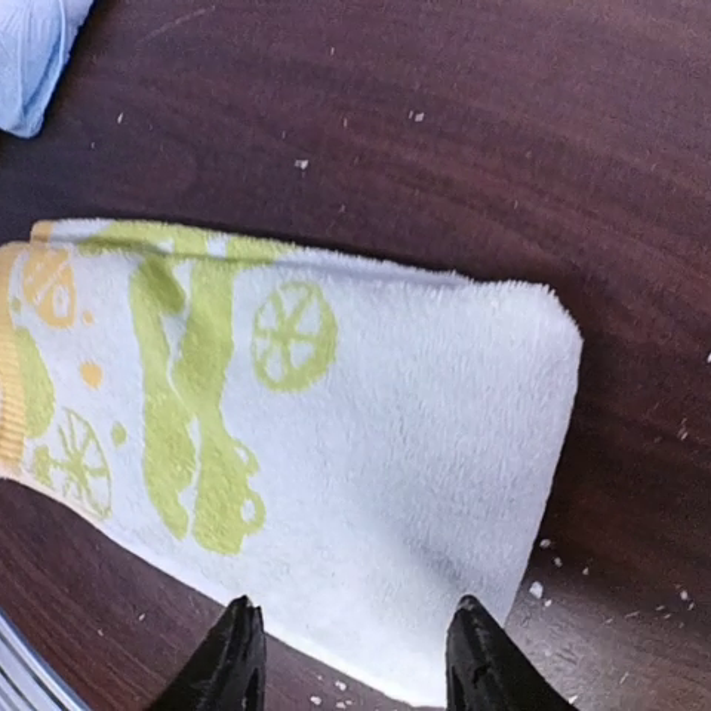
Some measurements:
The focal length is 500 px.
Horizontal and vertical move so the jaws point at the cloth at (319, 433)?
9 mm left and 9 mm up
What's the forward offset of the cloth at (319, 433) from the fingertips along the tool axis?
58 mm
